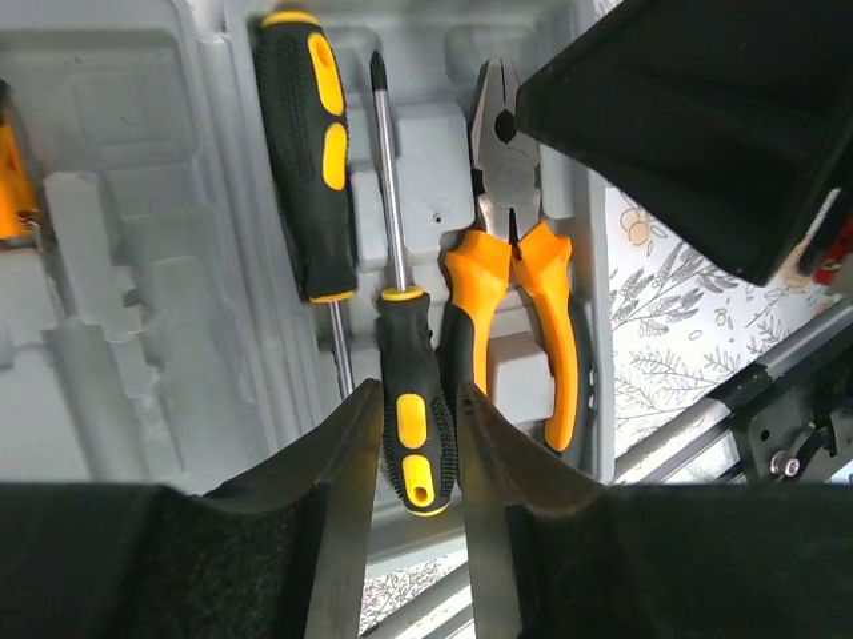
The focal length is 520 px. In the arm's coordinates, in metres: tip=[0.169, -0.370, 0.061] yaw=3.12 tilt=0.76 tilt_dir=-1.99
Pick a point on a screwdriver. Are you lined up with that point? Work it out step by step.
Screwdriver: pixel (300, 89)
Going straight down, the gripper lands at: (390, 367)
Offset right in the image ≈ -0.026 m
Offset up in the image ≈ 0.084 m
Image right, in the arm's axes = (cos(yaw), sin(yaw)) = (cos(3.12), sin(3.12)) = (-1.000, 0.022)
Image up, in the arm's axes = (-sin(yaw), cos(yaw)) = (-0.022, -1.000)
Move = offset right * image right + offset up * image up = -0.026 * (-1.000, 0.022) + 0.084 * (-0.022, -1.000) = (0.024, -0.085) m
New position = tip + move = (0.169, -0.370) + (0.024, -0.085) = (0.193, -0.455) m
Length of the move = sqrt(0.024^2 + (-0.085)^2) = 0.088 m
Lined up (within 0.02 m)? 0.088 >= 0.02, so no
